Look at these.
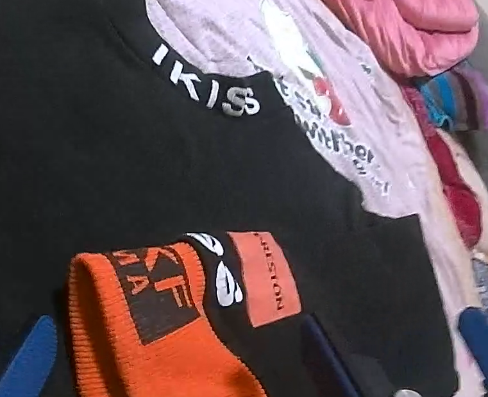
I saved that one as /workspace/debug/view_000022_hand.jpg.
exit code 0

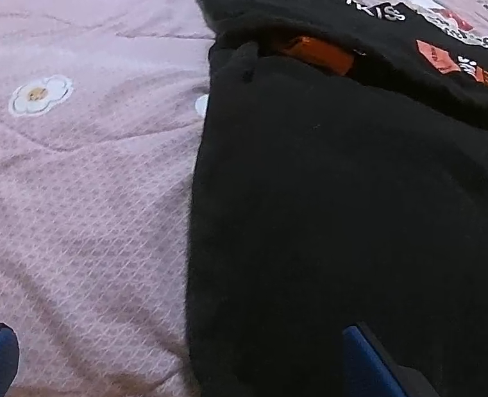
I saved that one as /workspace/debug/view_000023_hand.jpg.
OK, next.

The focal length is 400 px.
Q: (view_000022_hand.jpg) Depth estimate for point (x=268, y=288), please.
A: Around 175 millimeters
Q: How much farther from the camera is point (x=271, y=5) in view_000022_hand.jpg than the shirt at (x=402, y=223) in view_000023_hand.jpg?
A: 250 millimeters
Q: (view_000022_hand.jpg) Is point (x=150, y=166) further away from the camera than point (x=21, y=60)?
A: Yes
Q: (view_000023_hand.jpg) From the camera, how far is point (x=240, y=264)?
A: Around 150 millimeters
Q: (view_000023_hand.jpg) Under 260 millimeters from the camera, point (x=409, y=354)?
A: Yes
